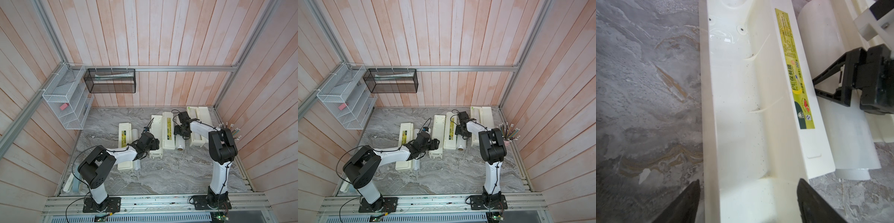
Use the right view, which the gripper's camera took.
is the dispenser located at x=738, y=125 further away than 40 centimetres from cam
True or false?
false
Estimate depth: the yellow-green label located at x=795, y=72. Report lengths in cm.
18.2 centimetres
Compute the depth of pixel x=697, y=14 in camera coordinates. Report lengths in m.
0.194 metres
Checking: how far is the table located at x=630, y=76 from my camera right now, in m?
0.137 metres
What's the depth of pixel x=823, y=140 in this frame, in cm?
17.0 centimetres
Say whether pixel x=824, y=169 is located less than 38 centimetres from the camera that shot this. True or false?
true
